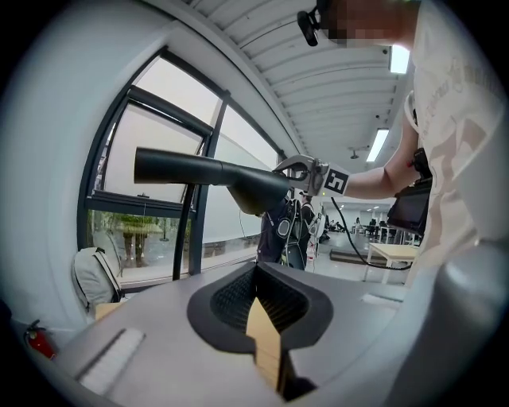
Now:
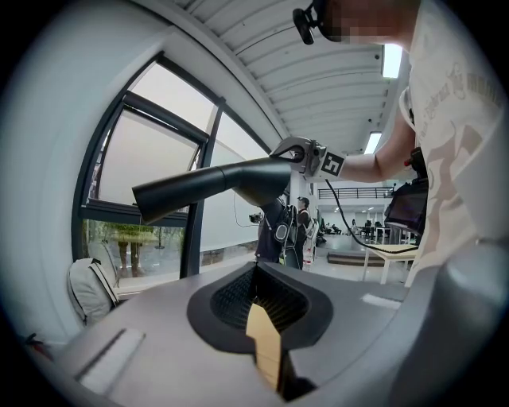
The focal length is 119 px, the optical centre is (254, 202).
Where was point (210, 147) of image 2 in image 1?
[214, 140]
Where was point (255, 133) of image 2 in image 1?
[260, 127]
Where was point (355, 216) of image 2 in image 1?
[359, 214]
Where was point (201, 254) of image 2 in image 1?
[203, 247]
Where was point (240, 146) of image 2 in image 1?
[245, 139]
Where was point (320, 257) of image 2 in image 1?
[323, 253]
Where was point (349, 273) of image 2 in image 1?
[351, 271]
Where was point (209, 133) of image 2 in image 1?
[213, 126]
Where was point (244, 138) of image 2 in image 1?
[249, 132]
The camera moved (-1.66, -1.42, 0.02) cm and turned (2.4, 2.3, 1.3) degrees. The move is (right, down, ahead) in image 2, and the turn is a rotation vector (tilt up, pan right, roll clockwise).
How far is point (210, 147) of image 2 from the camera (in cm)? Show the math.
Same point in image 1: (214, 140)
Lens distortion: too large to triangulate
Depth by eye ≈ 112.3 cm
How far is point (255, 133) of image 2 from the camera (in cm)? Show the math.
Same point in image 1: (260, 127)
Lens distortion: too large to triangulate
Depth by eye ≈ 199.0 cm
